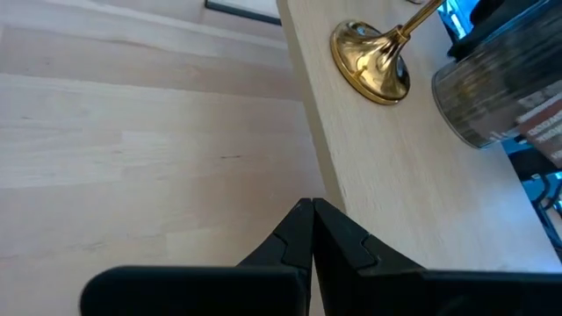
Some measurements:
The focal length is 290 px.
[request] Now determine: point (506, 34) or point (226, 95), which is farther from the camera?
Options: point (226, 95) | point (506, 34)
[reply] point (226, 95)
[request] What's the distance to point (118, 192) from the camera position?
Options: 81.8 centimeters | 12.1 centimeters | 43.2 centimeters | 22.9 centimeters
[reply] 22.9 centimeters
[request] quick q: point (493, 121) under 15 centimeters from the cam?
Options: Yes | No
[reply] No
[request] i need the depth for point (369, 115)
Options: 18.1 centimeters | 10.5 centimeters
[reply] 18.1 centimeters
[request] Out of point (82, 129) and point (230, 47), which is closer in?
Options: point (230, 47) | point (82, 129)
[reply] point (82, 129)
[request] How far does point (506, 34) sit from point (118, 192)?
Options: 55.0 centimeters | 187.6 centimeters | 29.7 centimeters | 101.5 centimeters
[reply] 29.7 centimeters
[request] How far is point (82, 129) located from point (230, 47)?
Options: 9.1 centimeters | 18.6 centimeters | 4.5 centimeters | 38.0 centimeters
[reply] 18.6 centimeters
